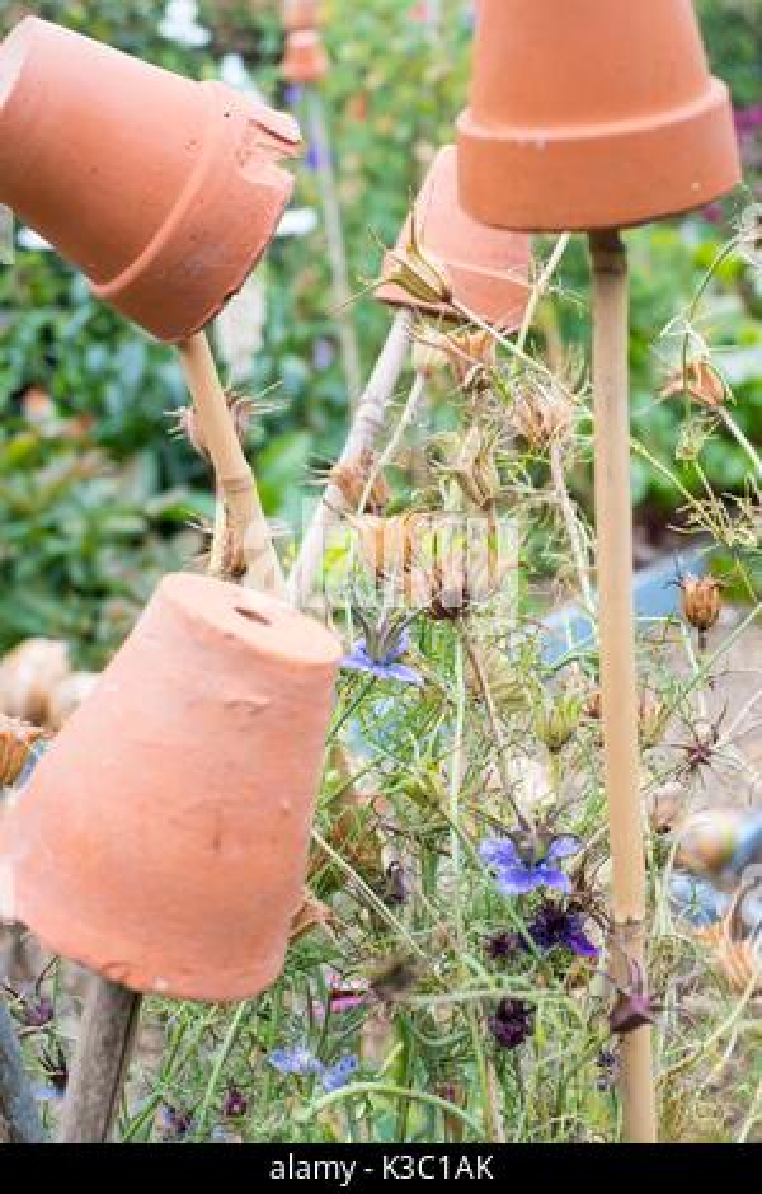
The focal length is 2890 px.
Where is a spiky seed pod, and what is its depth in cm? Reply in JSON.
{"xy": [420, 273], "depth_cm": 124.6}
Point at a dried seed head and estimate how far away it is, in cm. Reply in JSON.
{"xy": [453, 567], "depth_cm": 123.0}
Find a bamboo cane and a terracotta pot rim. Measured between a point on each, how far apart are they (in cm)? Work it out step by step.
Bamboo cane: pixel (621, 659), depth ≈ 111.2 cm
Terracotta pot rim: pixel (595, 161), depth ≈ 103.7 cm
Difference in the image plane ≈ 18.1 cm
Depth difference = 111.2 - 103.7 = 7.5 cm
Distance = sqrt(difference in the image plane^2 + depth difference^2) = sqrt(18.1^2 + 7.5^2) = 19.6 cm
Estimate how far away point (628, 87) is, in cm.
103.9
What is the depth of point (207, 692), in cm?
105.2
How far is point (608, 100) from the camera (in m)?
1.039
